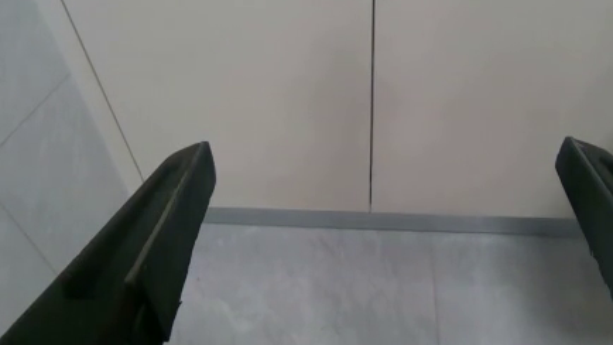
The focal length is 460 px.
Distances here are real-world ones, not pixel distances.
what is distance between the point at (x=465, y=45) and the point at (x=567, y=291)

19.9 in

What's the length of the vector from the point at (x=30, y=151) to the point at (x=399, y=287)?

24.2 in

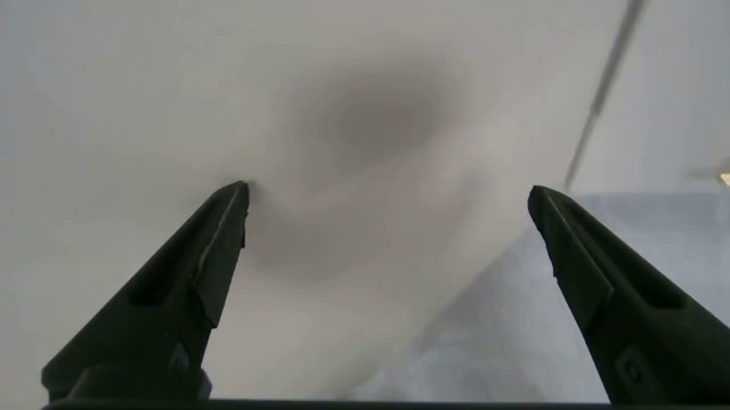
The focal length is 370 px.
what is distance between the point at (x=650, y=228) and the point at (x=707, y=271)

3.6 in

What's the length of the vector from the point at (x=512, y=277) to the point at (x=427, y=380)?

9.0 in

